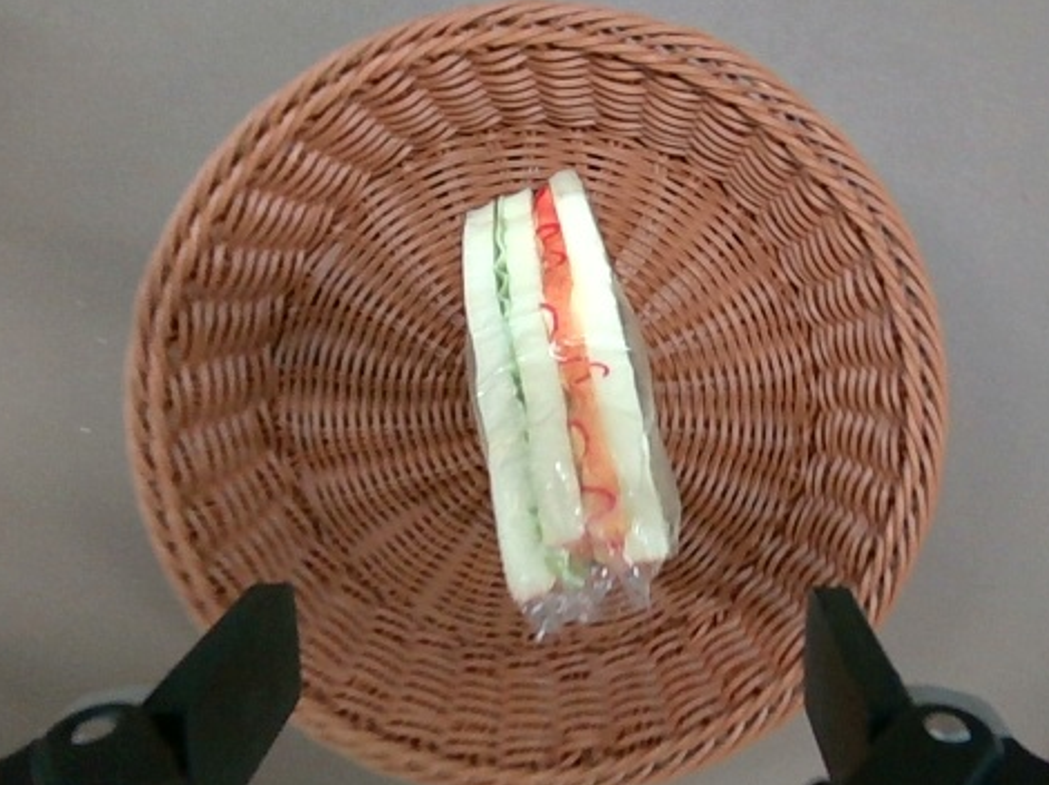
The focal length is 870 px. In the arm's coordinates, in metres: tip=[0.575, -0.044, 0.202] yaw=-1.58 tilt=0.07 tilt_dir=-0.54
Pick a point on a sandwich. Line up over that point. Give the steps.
Sandwich: pixel (565, 413)
Where the gripper would land: (566, 479)
Gap right in the picture ≈ 0.000 m
Gap up in the picture ≈ 0.017 m
Picture right, in the arm's axes = (cos(yaw), sin(yaw)) = (cos(-1.58), sin(-1.58)) = (-0.009, -1.000)
Picture up, in the arm's axes = (-sin(yaw), cos(yaw)) = (1.000, -0.009)
Move = gap right · picture right + gap up · picture up = 0.000 · (-0.009, -1.000) + 0.017 · (1.000, -0.009) = (0.017, 0.000) m
Goal = tip + move = (0.575, -0.044) + (0.017, 0.000) = (0.592, -0.044) m
Length of the move = √(0.017² + 0.000²) = 0.017 m
Already lined up (within 0.02 m)? 0.017 < 0.02, so yes
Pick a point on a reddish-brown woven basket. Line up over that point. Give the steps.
Reddish-brown woven basket: pixel (840, 246)
Where the gripper would land: (566, 479)
Gap right in the picture ≈ 0.099 m
Gap up in the picture ≈ 0.064 m
Picture right, in the arm's axes = (cos(yaw), sin(yaw)) = (cos(-1.58), sin(-1.58)) = (-0.009, -1.000)
Picture up, in the arm's axes = (-sin(yaw), cos(yaw)) = (1.000, -0.009)
Move = gap right · picture right + gap up · picture up = 0.099 · (-0.009, -1.000) + 0.064 · (1.000, -0.009) = (0.063, -0.100) m
Goal = tip + move = (0.575, -0.044) + (0.063, -0.100) = (0.638, -0.144) m
Length of the move = √(0.063² + (-0.100)²) = 0.118 m
Already lined up (within 0.02 m)? 0.118 ≥ 0.02, so no
